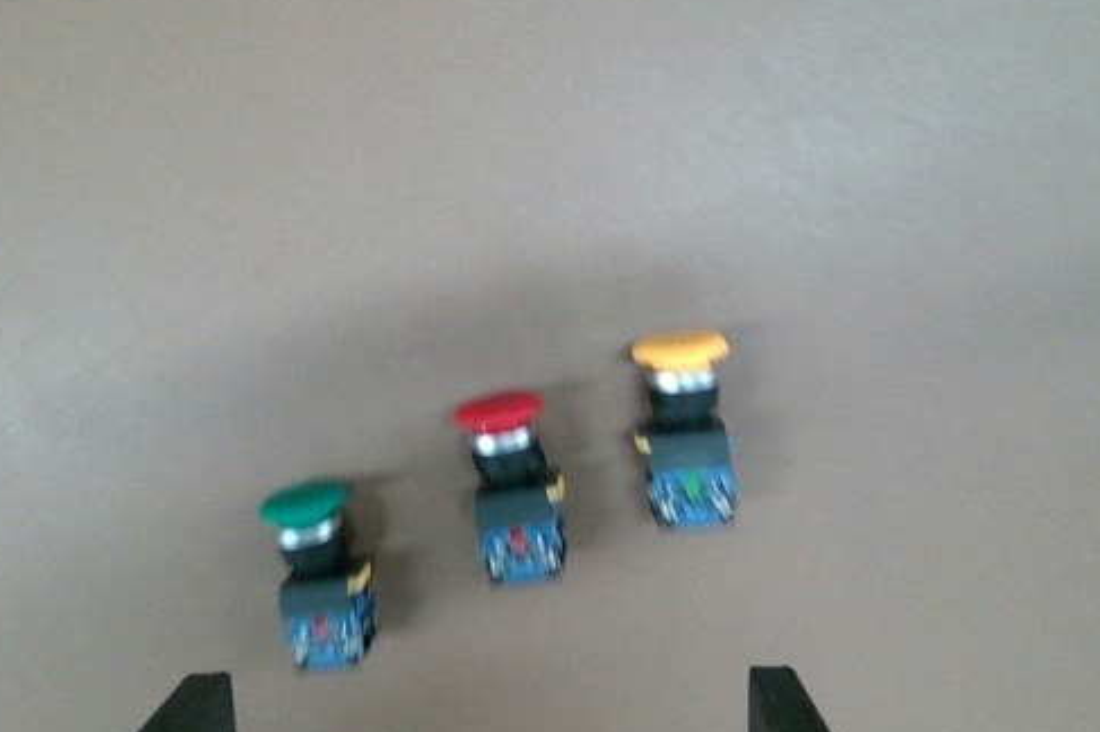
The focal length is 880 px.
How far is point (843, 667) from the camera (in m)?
0.392
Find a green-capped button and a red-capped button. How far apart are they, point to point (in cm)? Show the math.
Green-capped button: at (306, 504), depth ~ 37.6 cm
Red-capped button: at (507, 410), depth ~ 36.1 cm
Offset across the image ~ 9.7 cm
Depth offset = 37.6 - 36.1 = 1.5 cm
Distance = sqrt(offset across the image**2 + depth offset**2) = sqrt(9.7**2 + 1.5**2) = 9.8 cm
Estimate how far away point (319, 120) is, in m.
0.375
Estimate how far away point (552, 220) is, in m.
0.373
